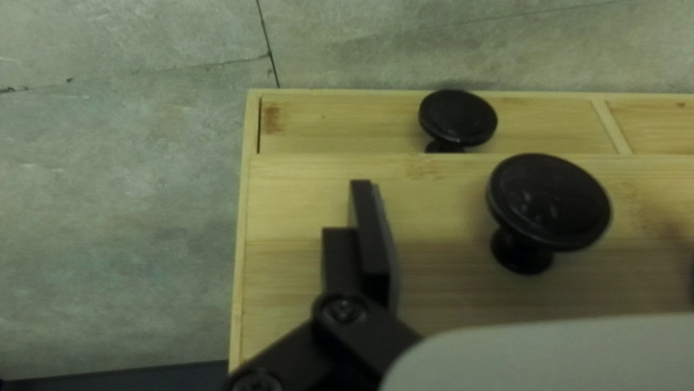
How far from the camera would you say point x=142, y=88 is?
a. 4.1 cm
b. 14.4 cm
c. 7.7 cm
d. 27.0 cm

d. 27.0 cm

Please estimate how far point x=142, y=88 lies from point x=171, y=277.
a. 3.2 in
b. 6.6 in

b. 6.6 in

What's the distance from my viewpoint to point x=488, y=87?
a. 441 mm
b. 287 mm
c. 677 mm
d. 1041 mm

b. 287 mm

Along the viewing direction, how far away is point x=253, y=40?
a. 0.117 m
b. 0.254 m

b. 0.254 m

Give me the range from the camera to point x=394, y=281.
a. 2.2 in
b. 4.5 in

b. 4.5 in

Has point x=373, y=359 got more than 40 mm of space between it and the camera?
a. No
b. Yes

b. Yes

